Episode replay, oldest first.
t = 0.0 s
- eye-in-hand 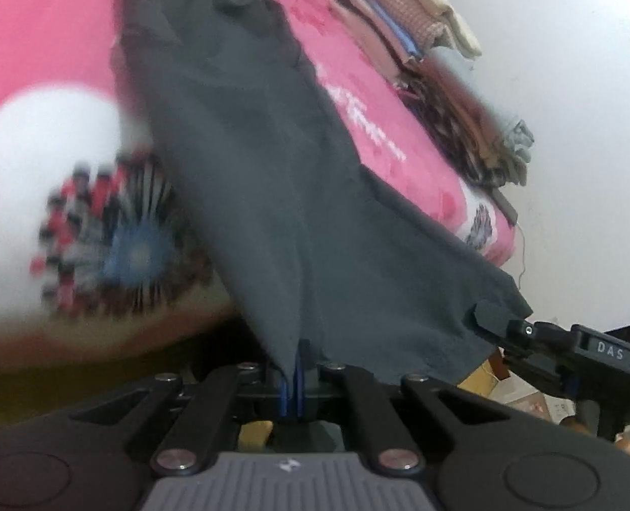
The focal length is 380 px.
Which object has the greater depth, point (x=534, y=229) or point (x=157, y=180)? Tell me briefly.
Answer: That's point (x=534, y=229).
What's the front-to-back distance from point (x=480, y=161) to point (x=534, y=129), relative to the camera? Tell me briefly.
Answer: Roughly 70.3 cm.
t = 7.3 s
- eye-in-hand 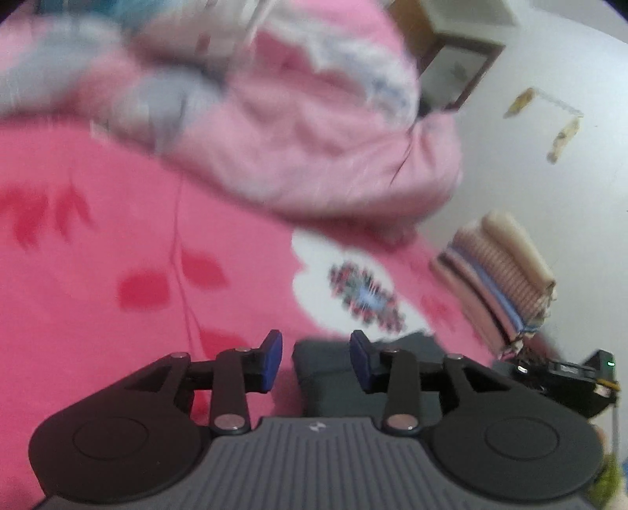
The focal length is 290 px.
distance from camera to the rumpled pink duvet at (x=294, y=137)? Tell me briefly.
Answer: Roughly 43.1 cm.
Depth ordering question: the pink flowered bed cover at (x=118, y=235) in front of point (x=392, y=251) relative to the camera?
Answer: Yes
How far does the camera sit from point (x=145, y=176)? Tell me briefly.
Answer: 30.2 cm, roughly.
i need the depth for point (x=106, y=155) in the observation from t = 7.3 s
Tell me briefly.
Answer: I'd estimate 28.2 cm.
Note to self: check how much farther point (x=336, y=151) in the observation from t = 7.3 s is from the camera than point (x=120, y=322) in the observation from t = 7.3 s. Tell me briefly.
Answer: by 27.2 cm
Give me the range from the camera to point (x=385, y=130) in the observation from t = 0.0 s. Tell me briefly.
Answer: Somewhere near 49.0 cm.
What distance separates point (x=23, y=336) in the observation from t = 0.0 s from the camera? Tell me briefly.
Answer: It's roughly 15.9 cm from the lens.
